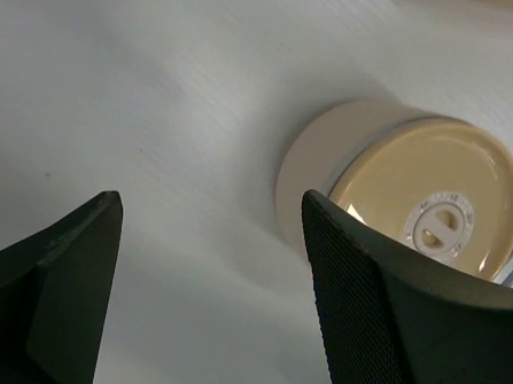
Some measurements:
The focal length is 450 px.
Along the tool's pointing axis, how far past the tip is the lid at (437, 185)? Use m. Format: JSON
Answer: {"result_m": 0.048}
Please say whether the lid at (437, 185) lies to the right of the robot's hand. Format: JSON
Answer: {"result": true}
